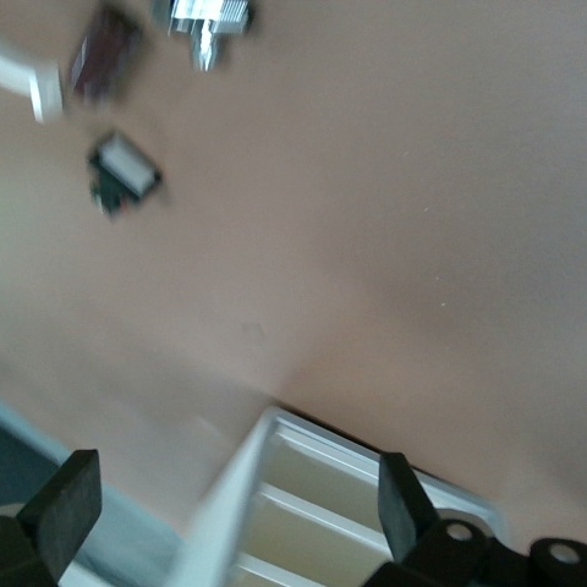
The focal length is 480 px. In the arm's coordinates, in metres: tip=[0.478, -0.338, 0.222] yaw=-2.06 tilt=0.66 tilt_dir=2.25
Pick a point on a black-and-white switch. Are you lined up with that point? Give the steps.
Black-and-white switch: pixel (126, 171)
Going straight down, the gripper lands at: (344, 189)
Error right in the picture ≈ -0.160 m
Error up in the picture ≈ 0.005 m
Picture right, in the arm's axes = (cos(yaw), sin(yaw)) = (cos(-2.06), sin(-2.06)) = (-0.470, -0.883)
Picture up, in the arm's axes = (-sin(yaw), cos(yaw)) = (0.883, -0.470)
Move = error right × picture right + error up × picture up = -0.160 × (-0.470, -0.883) + 0.005 × (0.883, -0.470) = (0.080, 0.139) m
New position = tip + move = (0.478, -0.338) + (0.080, 0.139) = (0.558, -0.199) m
Distance to move = √(0.080² + 0.139²) = 0.160 m
Lined up (within 0.02 m)? 0.160 ≥ 0.02, so no
